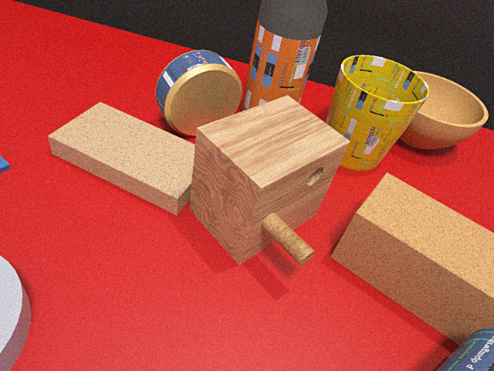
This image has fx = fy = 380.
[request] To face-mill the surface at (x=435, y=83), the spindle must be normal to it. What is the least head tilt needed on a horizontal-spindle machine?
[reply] 6°
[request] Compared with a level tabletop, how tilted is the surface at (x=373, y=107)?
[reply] 87°
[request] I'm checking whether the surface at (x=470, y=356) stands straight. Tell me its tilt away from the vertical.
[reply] 33°
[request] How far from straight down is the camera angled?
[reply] 45°
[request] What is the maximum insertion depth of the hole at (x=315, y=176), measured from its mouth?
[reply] 0.6 cm
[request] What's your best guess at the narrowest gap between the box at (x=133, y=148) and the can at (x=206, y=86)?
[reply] 1.0 cm
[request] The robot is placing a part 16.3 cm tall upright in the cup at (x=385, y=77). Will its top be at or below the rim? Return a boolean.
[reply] false
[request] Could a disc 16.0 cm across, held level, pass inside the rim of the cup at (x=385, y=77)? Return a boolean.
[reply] false
